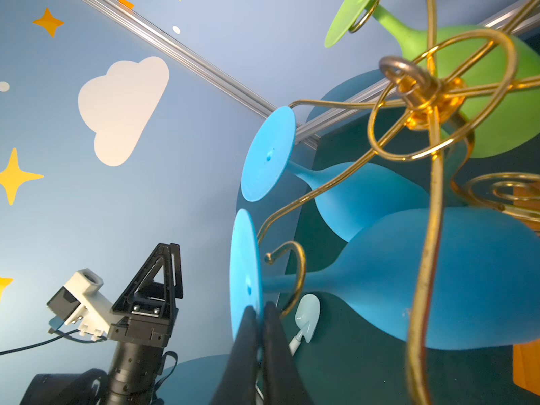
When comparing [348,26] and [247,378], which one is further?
[348,26]

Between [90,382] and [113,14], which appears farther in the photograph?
[113,14]

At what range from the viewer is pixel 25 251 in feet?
1.513

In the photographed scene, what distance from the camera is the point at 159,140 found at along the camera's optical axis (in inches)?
23.38

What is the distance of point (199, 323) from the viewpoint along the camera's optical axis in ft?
2.091

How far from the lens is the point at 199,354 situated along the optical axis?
0.636 meters

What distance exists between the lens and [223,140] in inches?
26.84

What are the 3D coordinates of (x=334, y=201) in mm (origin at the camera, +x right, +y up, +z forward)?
(56, 2, 207)

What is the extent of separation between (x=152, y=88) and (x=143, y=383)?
0.610 meters

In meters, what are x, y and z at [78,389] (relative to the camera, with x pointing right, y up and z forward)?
(-0.204, -0.185, 0.242)

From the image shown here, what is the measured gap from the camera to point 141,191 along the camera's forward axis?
57.1cm

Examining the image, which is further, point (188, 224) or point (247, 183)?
point (188, 224)

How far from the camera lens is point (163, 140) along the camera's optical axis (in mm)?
599

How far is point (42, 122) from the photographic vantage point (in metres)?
0.475

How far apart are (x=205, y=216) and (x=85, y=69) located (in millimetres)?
458

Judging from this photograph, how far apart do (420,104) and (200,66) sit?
2.204ft
